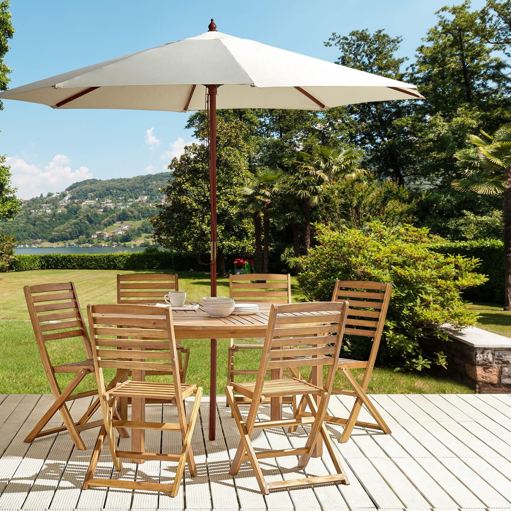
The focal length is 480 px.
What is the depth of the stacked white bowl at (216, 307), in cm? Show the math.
Edges: (202, 304), (234, 304)
True size ~ 19.8 cm
Apparent size = 234 - 202 = 32 px
Distance from the camera = focal length * true size / apparent size = 480 * 19.8 / 32 = 297.0 cm
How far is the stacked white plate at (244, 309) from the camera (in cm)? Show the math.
Edges: (233, 308), (259, 309)
True size ~ 16.5 cm
Apparent size = sqrt((259 - 233)**2 + (309 - 308)**2) = 26 px
Distance from the camera = focal length * true size / apparent size = 480 * 16.5 / 26 = 304.6 cm
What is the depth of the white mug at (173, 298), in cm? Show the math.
Edges: (164, 295), (186, 295)
True size ~ 15.0 cm
Apparent size = 186 - 164 = 22 px
Distance from the camera = focal length * true size / apparent size = 480 * 15.0 / 22 = 327.3 cm
